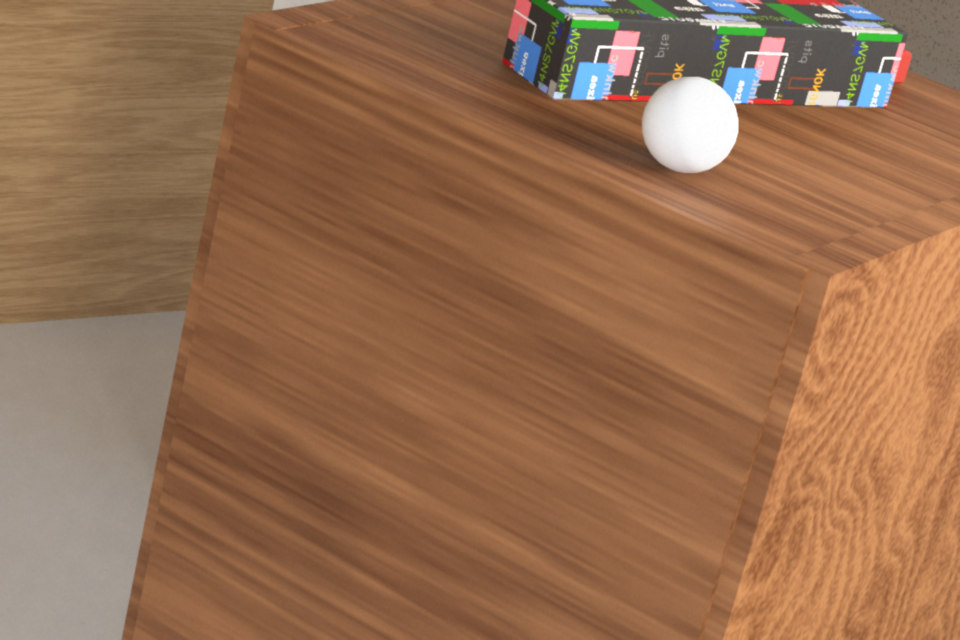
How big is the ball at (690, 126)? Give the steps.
Actual size ≈ 3.8 cm
Edge pixels: (690, 77), (690, 172)
Apparent size = 172 - 77 = 95 px
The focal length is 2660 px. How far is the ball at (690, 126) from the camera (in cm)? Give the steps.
Depth = focal length * actual size / apparent size = 2660 * 3.8 / 95 = 106.4 cm
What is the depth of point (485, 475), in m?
1.103
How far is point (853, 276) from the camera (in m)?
1.014
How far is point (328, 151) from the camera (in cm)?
111.7
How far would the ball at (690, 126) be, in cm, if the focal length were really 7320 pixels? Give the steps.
Depth = focal length * actual size / apparent size = 7320 * 3.8 / 95 = 292.8 cm
